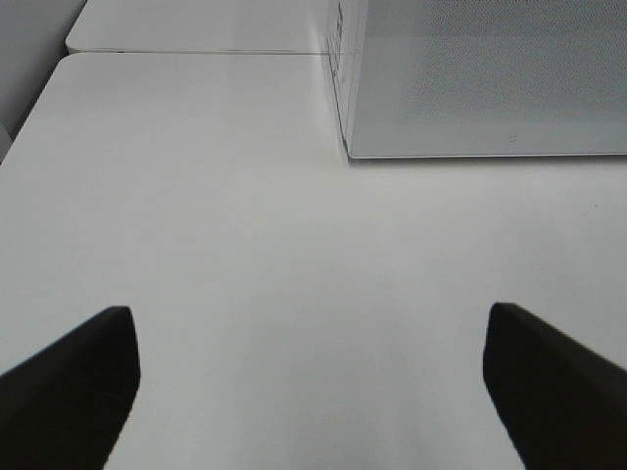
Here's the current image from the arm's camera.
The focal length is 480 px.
[request] Range to the worktop near (x=246, y=195), in millimetres? No need to be exact. Write numbers in words.
[reply] five hundred millimetres
[request] From where this photo was taken, how far away is the spot at pixel (x=304, y=324), in millimetres? No need to be exact. Write numbers in words.
[reply] three hundred ninety-eight millimetres
[request] How far is the worktop near (x=246, y=195) located from the spot at pixel (x=597, y=147), in millimetres? No need to be exact. Write numbers in words.
[reply] three hundred seventy-eight millimetres
[request] need distance the spot at pixel (x=104, y=128) to the spot at pixel (x=200, y=214)
In millimetres, please. No need to be exact. Write numbers in words.
[reply] one hundred ninety millimetres
[request] Can you estimate how far the spot at pixel (x=304, y=324) is from the spot at pixel (x=342, y=373), in millimetres? No need to be exact. Write numbers in words.
[reply] fifty-one millimetres
